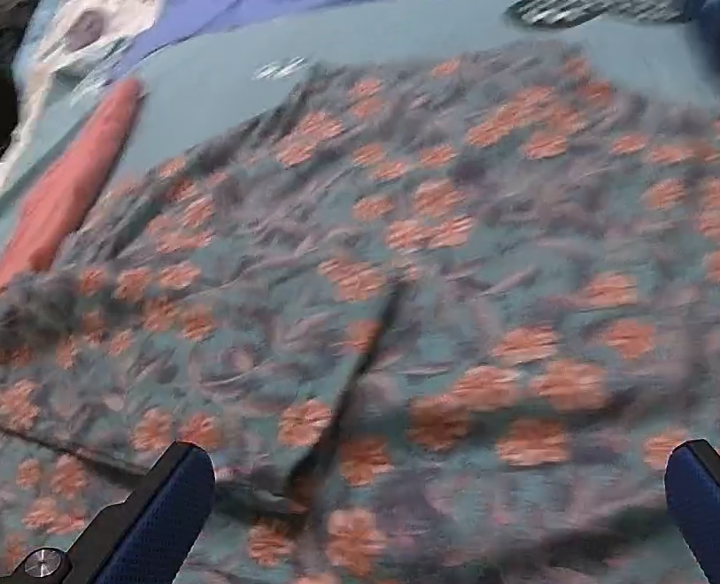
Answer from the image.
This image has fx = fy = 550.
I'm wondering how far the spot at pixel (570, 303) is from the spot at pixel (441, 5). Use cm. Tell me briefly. approx 32.8 cm
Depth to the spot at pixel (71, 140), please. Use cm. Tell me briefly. Approximately 70.6 cm.
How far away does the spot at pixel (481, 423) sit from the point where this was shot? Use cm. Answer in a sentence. Its depth is about 16.4 cm.
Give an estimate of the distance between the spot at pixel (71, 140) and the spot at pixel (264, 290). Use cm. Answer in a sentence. I'd say 65.1 cm.
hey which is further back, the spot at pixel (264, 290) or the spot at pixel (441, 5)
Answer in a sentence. The more distant is the spot at pixel (441, 5).
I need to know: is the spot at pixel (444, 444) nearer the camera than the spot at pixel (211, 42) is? Yes
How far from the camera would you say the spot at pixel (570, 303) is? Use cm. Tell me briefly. About 18.5 cm from the camera.
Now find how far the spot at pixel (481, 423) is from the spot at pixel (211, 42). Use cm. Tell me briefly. Best guess: 57.0 cm.
